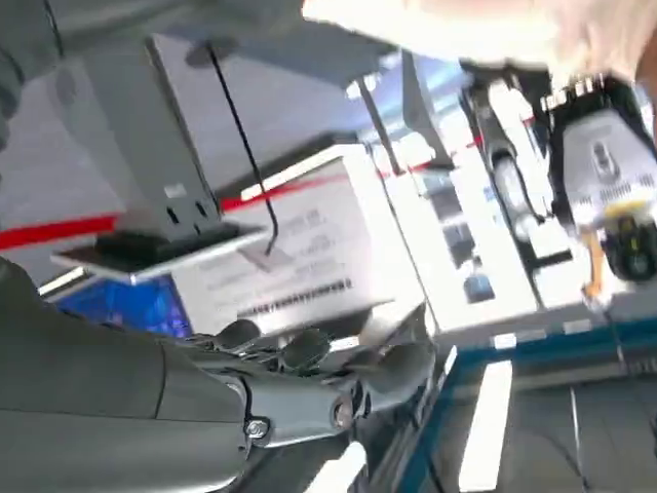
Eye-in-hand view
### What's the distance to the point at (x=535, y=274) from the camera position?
5454 millimetres

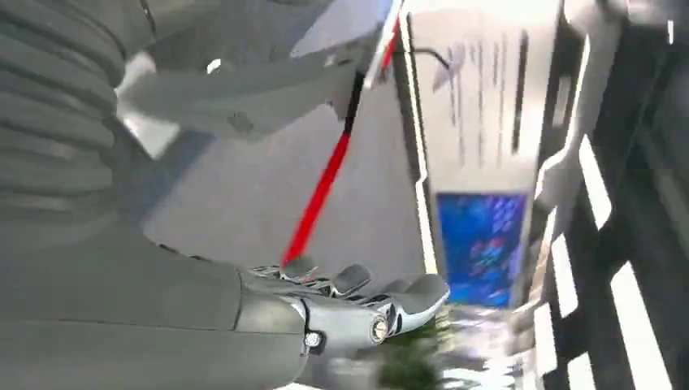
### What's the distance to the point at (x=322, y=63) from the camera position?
1024 millimetres

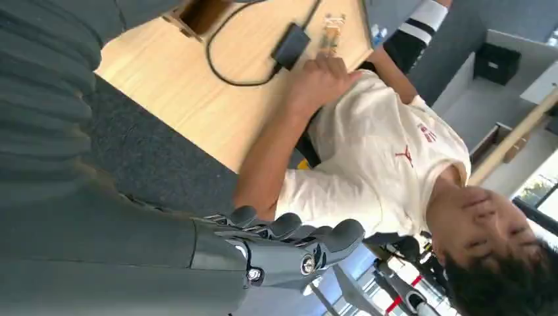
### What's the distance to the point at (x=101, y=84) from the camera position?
1041 millimetres

